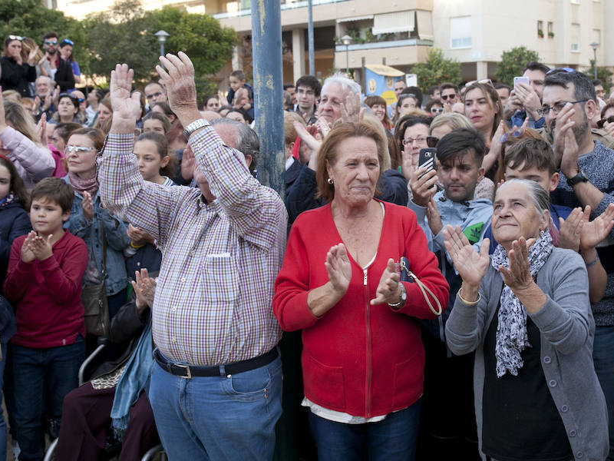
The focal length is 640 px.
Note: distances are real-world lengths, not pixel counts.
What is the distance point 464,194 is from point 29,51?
9.11m

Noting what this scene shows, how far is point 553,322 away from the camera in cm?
255

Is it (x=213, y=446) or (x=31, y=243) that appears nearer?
(x=213, y=446)

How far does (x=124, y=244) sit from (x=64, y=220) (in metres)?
0.47

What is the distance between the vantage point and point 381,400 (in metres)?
2.75

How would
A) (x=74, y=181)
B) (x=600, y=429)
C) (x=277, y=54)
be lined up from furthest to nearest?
(x=74, y=181) > (x=277, y=54) > (x=600, y=429)

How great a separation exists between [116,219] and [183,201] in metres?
1.47

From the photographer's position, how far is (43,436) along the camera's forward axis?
437 centimetres

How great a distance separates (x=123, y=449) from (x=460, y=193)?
239 cm

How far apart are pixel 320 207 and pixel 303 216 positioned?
0.10 metres

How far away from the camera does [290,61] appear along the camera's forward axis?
49156mm

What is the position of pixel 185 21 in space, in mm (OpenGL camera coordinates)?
(-8308, 14232, -43469)

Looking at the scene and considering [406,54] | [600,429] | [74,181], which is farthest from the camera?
[406,54]

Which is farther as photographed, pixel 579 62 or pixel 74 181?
pixel 579 62

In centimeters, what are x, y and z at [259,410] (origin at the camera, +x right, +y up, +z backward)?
(-21, -80, -282)

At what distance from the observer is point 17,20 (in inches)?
1126

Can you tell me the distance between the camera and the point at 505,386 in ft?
9.23

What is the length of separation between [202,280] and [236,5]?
54790mm

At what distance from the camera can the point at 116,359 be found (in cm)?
396

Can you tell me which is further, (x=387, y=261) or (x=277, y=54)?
(x=277, y=54)

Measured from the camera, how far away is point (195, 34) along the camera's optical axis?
141 ft

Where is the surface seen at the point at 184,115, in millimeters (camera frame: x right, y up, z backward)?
(-519, 486, -2697)

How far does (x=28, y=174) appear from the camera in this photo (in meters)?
5.17
